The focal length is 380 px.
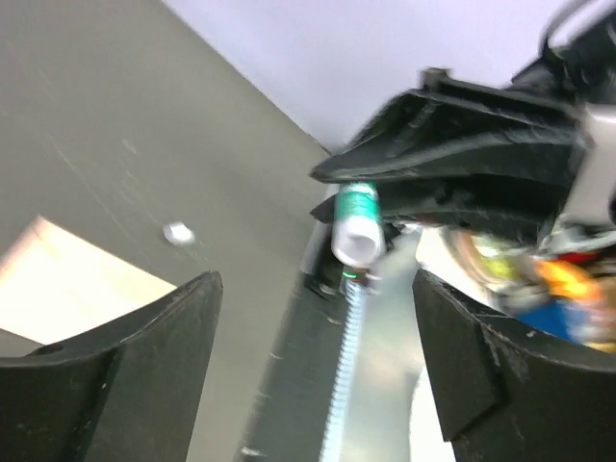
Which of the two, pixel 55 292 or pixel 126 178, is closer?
pixel 55 292

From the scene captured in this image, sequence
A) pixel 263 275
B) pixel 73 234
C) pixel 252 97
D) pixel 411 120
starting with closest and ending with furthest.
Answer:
pixel 411 120, pixel 73 234, pixel 263 275, pixel 252 97

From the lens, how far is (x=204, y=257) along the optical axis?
0.497m

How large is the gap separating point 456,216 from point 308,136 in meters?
0.624

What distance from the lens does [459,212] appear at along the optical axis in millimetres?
198

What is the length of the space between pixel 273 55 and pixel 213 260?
488 mm

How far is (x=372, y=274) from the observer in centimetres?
70.6

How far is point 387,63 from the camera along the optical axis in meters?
0.735

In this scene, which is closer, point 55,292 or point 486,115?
point 486,115

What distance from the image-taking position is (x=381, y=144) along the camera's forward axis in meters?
0.196

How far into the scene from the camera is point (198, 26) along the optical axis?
722 mm

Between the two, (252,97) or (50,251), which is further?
(252,97)

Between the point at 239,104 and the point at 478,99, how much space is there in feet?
1.850

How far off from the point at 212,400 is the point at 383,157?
358mm

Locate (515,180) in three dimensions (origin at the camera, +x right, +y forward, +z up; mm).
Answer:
(106, 196, 27)

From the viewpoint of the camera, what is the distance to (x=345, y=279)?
2.132 feet

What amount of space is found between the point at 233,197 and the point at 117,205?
0.556ft

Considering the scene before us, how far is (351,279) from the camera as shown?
26.04 inches

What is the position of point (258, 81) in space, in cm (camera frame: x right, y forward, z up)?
(-11.9, 81.6, 32.7)

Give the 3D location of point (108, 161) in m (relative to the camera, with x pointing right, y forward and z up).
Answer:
(-0.258, 0.471, 0.089)

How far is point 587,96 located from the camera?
217mm

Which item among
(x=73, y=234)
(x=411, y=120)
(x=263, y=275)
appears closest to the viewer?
(x=411, y=120)

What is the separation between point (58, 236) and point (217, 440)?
27.7 centimetres
